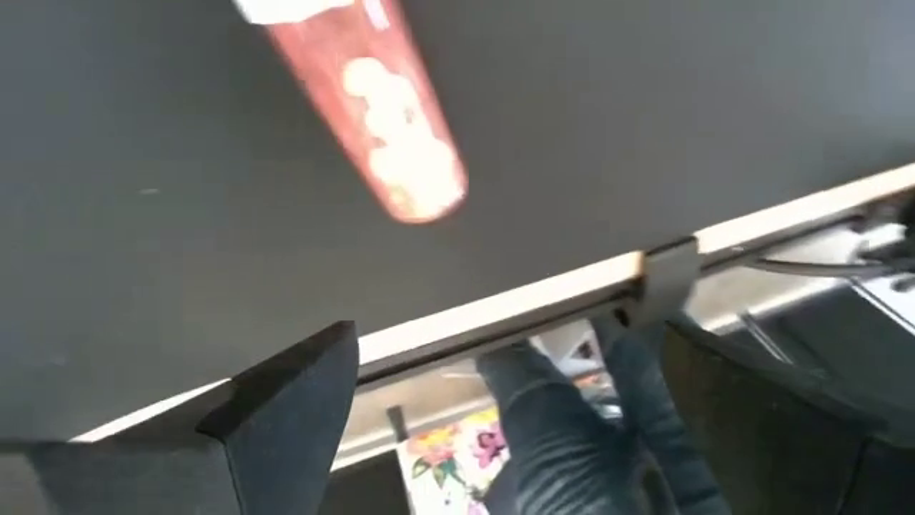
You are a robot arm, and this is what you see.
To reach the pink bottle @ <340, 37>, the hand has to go left.
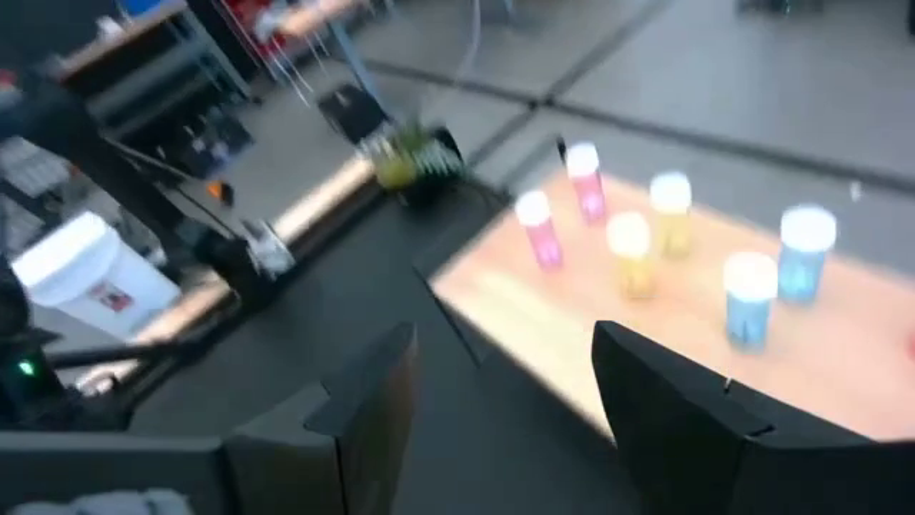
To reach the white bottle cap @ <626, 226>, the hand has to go right.
